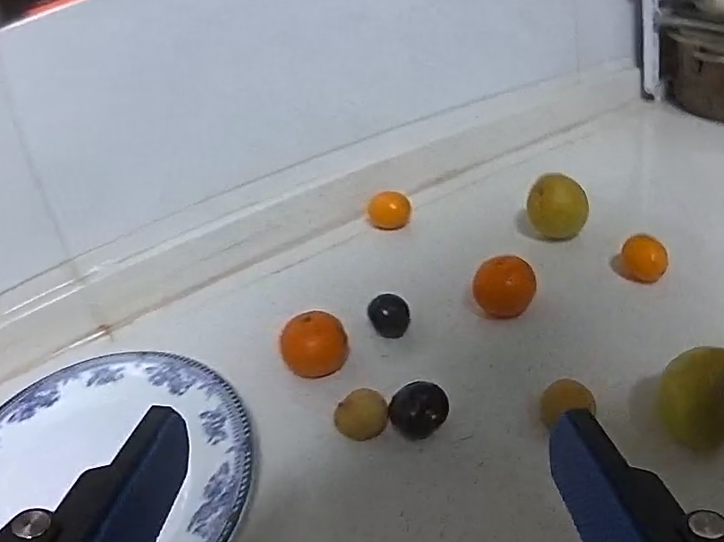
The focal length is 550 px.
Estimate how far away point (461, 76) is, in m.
0.52
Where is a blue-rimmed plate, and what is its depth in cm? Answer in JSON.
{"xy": [59, 429], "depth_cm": 30.5}
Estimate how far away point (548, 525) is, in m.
0.21
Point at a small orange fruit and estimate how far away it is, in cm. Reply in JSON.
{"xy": [506, 284], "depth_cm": 32.5}
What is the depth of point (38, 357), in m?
0.38
